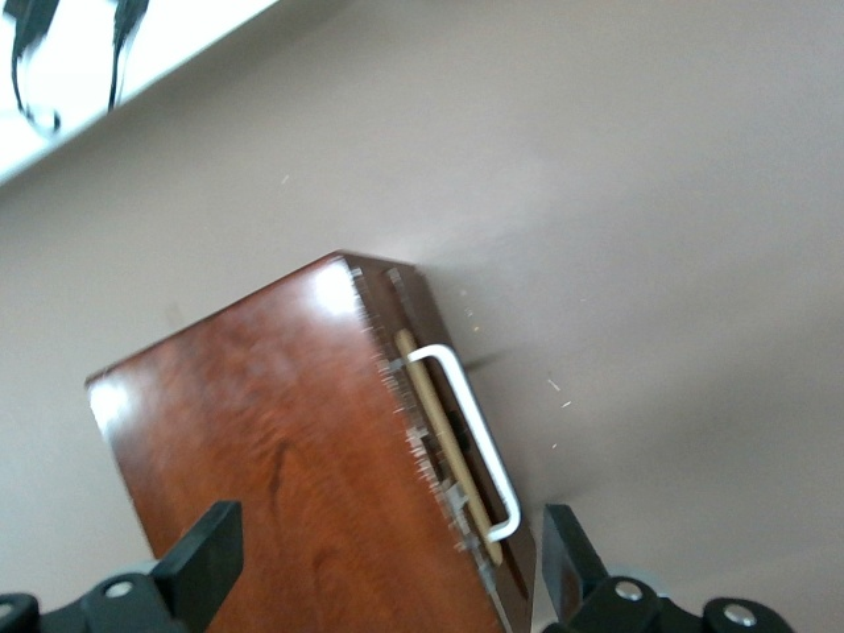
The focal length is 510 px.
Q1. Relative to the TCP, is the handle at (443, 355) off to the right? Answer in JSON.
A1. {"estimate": true}

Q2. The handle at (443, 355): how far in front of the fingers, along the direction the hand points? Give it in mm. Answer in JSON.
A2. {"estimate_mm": 248}

